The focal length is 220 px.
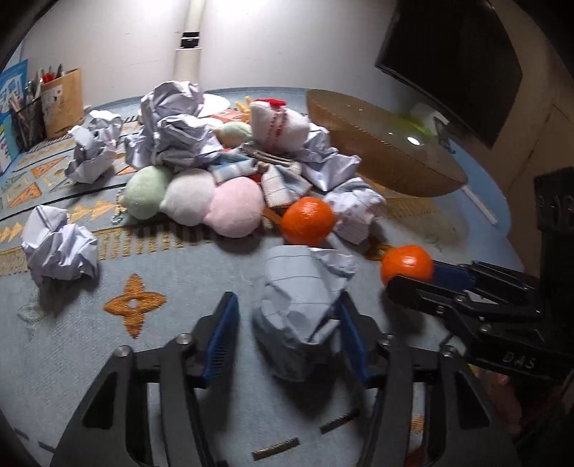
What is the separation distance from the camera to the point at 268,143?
185 mm

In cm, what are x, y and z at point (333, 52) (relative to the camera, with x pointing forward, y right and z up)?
(36.7, 11.5, 43.5)

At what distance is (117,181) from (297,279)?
206mm

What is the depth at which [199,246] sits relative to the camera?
0.493ft

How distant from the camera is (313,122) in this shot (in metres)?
0.239

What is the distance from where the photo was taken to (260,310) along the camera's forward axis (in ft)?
0.326

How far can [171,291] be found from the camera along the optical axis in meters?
0.124

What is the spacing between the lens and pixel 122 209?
151 mm

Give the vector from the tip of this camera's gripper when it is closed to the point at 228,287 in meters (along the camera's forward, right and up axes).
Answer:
(0.006, -0.036, 0.004)

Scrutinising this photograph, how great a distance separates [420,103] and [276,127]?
63.2cm

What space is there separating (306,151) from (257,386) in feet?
0.674

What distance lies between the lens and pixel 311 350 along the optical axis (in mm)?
88

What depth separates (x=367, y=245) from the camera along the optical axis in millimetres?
191

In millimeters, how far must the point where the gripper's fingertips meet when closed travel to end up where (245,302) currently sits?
25

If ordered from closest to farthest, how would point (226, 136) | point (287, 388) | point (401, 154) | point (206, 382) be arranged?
point (206, 382) → point (287, 388) → point (401, 154) → point (226, 136)

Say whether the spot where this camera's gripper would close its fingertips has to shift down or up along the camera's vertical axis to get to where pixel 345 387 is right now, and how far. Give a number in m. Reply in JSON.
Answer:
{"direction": "down", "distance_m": 0.054}

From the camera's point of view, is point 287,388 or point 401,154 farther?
point 401,154

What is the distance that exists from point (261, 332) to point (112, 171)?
0.227 metres

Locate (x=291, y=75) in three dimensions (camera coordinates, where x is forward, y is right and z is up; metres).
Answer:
(0.394, 0.015, 0.369)

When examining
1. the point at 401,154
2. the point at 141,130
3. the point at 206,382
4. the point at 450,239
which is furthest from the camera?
the point at 450,239

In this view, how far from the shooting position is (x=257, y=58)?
341 millimetres

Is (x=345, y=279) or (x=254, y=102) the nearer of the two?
(x=345, y=279)

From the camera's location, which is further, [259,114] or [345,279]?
[259,114]

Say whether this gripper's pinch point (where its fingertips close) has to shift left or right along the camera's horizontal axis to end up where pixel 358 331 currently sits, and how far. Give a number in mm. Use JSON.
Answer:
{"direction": "right", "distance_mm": 31}

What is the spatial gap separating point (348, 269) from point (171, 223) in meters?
0.133

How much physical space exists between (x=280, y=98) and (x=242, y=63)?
0.393ft

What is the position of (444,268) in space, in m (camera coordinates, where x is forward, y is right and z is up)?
(0.134, 0.121, -0.022)
